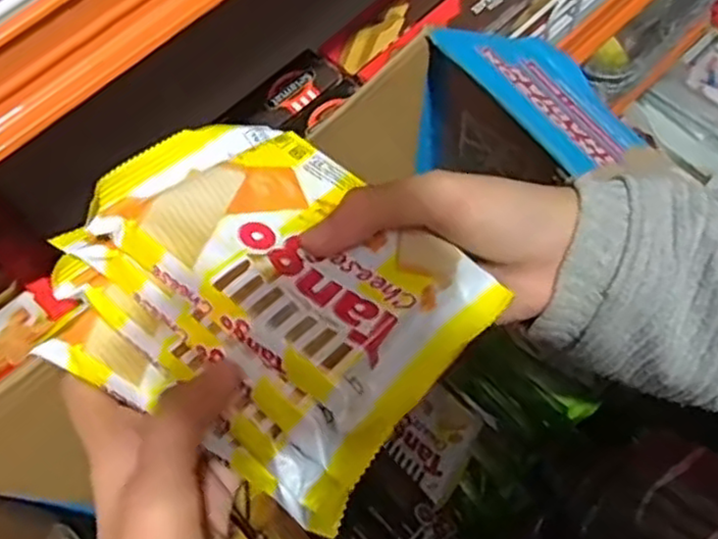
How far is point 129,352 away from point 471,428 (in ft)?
1.15

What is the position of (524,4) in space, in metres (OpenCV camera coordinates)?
(0.124, -0.197, 0.531)

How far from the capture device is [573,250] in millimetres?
280

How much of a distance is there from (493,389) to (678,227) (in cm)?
26.5

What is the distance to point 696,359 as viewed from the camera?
0.29 meters

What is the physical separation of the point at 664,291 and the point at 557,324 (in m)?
0.04

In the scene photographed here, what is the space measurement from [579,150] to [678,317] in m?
0.11

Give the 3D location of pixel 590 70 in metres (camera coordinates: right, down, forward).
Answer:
(0.230, -0.198, 0.708)

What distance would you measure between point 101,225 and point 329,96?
0.26m

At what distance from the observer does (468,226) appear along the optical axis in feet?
0.88

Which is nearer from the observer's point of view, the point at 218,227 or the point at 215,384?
the point at 215,384

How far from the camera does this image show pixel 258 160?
285mm

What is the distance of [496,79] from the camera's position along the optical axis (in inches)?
14.73

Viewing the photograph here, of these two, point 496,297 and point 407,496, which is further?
point 407,496

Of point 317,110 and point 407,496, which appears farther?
point 407,496

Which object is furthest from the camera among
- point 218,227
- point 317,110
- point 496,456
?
point 496,456

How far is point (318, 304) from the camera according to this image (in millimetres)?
244

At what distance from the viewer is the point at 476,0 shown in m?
0.51

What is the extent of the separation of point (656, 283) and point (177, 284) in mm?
182

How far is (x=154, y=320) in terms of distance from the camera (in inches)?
10.18

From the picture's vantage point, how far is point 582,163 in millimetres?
357

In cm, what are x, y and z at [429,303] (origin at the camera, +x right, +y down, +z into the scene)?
(2.6, 1.3, 26.5)

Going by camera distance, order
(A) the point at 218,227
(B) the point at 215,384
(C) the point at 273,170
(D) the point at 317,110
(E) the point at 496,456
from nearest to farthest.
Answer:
(B) the point at 215,384 → (A) the point at 218,227 → (C) the point at 273,170 → (D) the point at 317,110 → (E) the point at 496,456
